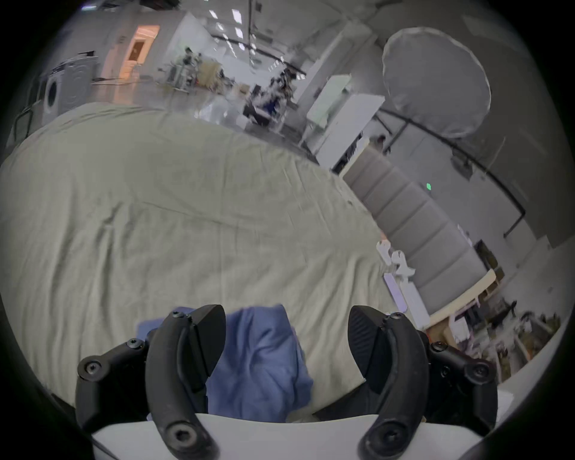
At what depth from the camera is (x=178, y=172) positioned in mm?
399

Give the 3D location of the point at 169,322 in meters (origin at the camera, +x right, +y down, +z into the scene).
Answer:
(-0.059, 0.046, 0.064)

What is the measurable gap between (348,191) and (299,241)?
86.0 centimetres

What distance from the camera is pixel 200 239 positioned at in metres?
0.302

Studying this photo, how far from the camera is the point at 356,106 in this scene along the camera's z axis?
2.481 metres

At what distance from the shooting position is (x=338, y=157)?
2.676 meters

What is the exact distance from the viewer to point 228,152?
65.5cm

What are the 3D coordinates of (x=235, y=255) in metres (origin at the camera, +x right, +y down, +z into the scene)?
(-0.102, 0.047, 0.323)

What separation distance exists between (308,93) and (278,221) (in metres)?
5.976

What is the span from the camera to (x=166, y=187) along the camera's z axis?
1.110 ft

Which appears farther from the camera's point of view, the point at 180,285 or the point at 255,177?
the point at 255,177

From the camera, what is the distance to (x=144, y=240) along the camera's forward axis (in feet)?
0.752

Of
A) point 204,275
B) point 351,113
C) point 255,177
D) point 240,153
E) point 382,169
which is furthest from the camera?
point 351,113

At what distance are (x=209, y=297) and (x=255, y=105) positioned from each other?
437.5 cm

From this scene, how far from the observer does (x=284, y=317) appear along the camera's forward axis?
10.63 inches

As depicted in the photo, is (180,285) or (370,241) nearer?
(180,285)

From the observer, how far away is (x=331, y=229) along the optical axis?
0.611 metres

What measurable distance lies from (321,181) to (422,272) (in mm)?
764

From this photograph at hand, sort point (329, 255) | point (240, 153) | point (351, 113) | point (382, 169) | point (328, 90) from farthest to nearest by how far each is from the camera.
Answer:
point (328, 90)
point (351, 113)
point (382, 169)
point (240, 153)
point (329, 255)

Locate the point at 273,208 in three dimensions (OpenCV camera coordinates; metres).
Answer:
(-0.043, -0.067, 0.512)

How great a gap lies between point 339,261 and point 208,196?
0.410 meters

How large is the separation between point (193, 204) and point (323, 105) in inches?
164.84

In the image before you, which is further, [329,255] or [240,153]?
[240,153]
